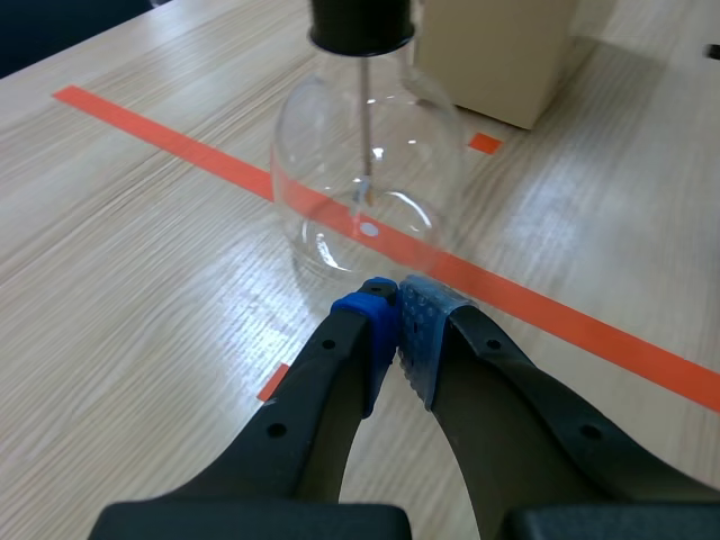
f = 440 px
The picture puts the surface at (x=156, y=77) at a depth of 36.5 centimetres.
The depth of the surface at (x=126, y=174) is 28.9 centimetres.
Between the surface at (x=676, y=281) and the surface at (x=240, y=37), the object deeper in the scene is the surface at (x=240, y=37).
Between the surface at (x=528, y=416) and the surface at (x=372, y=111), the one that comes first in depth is the surface at (x=528, y=416).
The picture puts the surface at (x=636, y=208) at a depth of 26.7 centimetres.
